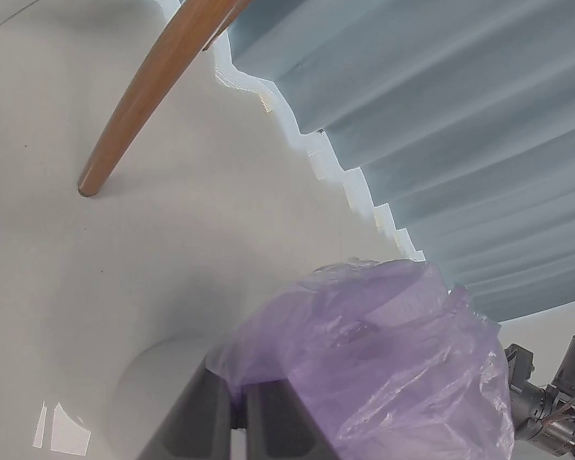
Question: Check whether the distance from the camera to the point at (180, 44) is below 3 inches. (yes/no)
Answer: no

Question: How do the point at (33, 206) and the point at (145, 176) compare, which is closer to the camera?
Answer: the point at (33, 206)

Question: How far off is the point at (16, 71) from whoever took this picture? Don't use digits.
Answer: eight inches

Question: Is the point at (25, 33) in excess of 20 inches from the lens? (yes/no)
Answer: no

